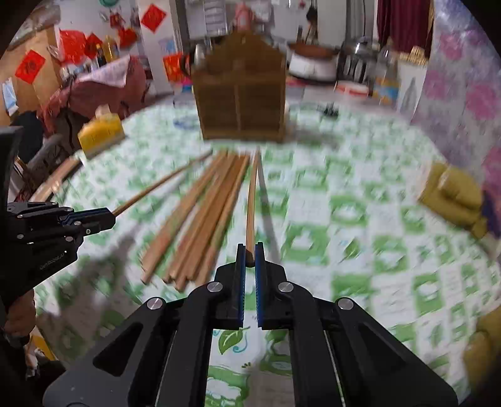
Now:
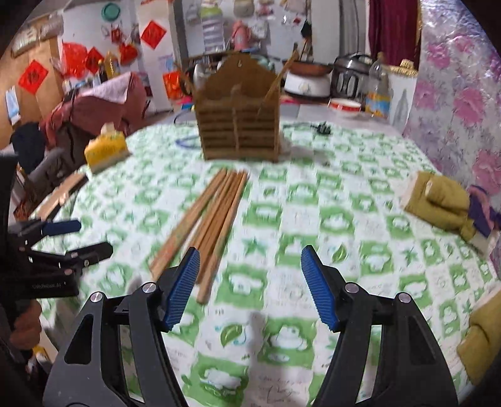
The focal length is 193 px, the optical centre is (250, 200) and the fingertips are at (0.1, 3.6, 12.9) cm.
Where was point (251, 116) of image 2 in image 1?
[255, 94]
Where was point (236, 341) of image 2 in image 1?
[236, 347]
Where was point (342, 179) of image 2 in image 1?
[353, 165]
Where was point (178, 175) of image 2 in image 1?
[175, 157]
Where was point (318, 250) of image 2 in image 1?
[329, 243]
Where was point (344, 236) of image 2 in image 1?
[357, 228]
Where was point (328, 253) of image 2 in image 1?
[340, 248]
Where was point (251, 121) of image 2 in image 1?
[255, 98]
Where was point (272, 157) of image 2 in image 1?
[277, 137]
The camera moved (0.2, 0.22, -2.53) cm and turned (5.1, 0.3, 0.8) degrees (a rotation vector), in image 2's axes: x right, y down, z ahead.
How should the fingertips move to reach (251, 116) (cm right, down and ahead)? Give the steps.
In image 1: (255, 94)
Lens distortion: too large to triangulate
Depth ~ 29.7 cm
Right of the camera ~ 0.2 cm
Down from the camera ~ -13.9 cm
Offset = (right, down, depth) - fingertips = (0.2, -13.9, 29.7) - (0.1, 3.6, 12.9) = (0.1, -17.5, 16.8) cm
Between the fingers? no
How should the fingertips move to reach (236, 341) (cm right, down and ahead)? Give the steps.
In image 1: (236, 347)
Lens distortion: too large to triangulate
Depth ~ 12.3 cm
Right of the camera ~ -1.1 cm
Down from the camera ~ 11.1 cm
Offset = (right, down, depth) - fingertips = (-1.1, 11.1, 12.3) - (0.1, 3.6, 12.9) = (-1.2, 7.5, -0.6) cm
Between the fingers? no
